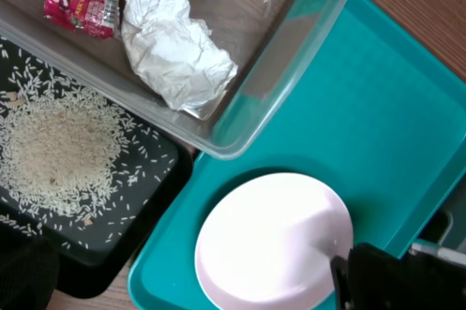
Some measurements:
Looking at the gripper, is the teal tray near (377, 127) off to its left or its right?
right
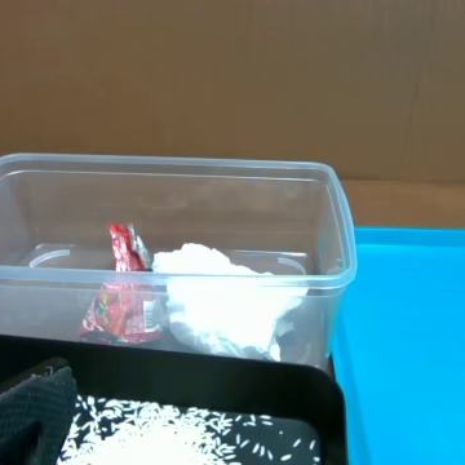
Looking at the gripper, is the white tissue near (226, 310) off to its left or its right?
left
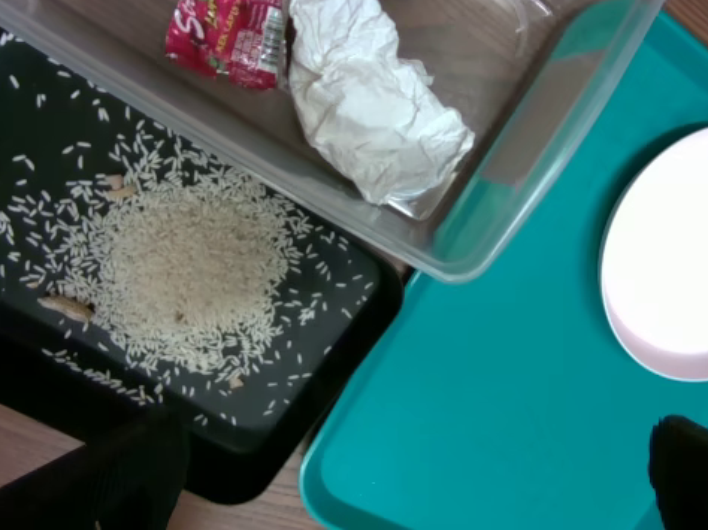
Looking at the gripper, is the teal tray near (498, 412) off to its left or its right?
right
